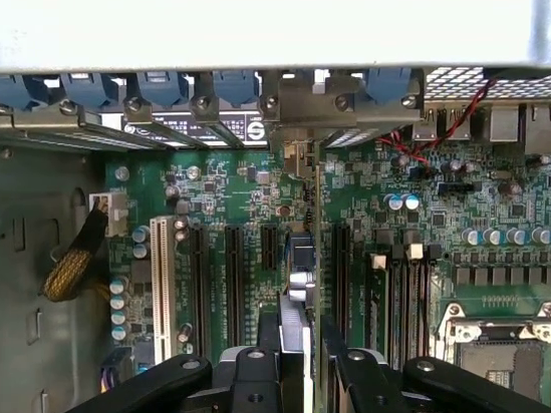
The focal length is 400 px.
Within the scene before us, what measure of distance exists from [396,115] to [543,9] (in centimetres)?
4.6

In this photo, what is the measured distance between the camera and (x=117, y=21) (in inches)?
2.91

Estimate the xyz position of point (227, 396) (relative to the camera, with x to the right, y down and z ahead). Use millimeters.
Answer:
(-12, 47, 98)

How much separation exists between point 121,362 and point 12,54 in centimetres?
18.9

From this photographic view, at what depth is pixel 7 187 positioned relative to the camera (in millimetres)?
155

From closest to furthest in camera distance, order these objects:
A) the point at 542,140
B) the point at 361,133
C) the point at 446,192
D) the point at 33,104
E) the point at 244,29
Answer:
the point at 244,29
the point at 33,104
the point at 361,133
the point at 542,140
the point at 446,192

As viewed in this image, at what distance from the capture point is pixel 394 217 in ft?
0.753

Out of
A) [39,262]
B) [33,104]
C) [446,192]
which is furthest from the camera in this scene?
[446,192]

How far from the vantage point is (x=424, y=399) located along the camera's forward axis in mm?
96

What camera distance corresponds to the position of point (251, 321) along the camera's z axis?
0.234 metres

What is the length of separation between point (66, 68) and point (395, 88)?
0.079 meters

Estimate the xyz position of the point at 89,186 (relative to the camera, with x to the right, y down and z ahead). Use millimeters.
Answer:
(-106, -11, 223)

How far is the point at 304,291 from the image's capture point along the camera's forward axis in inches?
5.74

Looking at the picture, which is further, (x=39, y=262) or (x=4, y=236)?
(x=39, y=262)

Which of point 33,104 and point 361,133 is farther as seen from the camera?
point 361,133

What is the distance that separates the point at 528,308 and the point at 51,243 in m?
0.264

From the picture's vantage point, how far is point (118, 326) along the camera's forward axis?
22.7cm

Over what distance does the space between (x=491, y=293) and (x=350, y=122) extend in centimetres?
17.2

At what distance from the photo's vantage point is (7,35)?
0.074m

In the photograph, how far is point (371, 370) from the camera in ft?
0.323

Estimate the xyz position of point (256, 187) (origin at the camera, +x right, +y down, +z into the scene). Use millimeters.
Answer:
(-11, -11, 228)

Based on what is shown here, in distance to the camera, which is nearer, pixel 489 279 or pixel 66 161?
pixel 66 161

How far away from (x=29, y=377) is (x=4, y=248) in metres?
0.060
